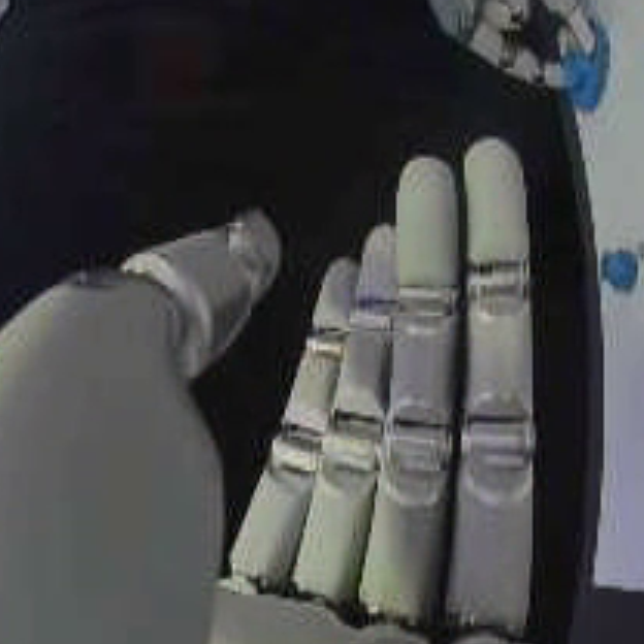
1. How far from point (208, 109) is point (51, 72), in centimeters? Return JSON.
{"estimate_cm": 46.7}
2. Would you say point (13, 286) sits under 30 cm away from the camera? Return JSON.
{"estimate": false}
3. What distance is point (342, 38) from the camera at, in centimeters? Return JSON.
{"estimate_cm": 72.8}
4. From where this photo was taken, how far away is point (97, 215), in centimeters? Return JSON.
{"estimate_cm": 66.0}
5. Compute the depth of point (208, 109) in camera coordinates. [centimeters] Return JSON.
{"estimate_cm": 71.2}
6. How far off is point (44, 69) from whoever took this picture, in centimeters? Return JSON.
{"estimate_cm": 80.4}
